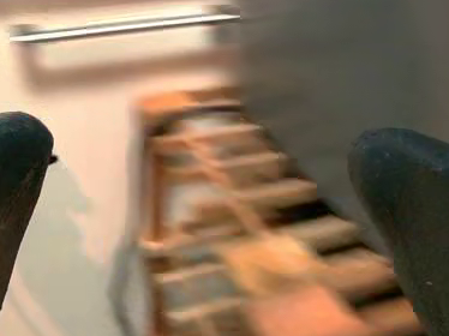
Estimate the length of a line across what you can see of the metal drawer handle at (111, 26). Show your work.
Real size ≈ 21.2 cm
Edges: (9, 36), (237, 14)
Size in pixels = √((237 − 9)² + (36 − 14)²) = 229 px
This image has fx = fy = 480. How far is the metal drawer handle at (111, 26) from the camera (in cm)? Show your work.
Distance from the camera = focal length × real size ÷ size in pixels = 480 × 21.2 ÷ 229 = 44.4 cm
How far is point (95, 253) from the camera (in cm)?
58.0
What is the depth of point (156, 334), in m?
0.557
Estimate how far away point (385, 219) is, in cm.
9.2
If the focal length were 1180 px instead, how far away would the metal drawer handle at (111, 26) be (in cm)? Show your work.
Distance from the camera = focal length × real size ÷ size in pixels = 1180 × 21.2 ÷ 229 = 109.2 cm
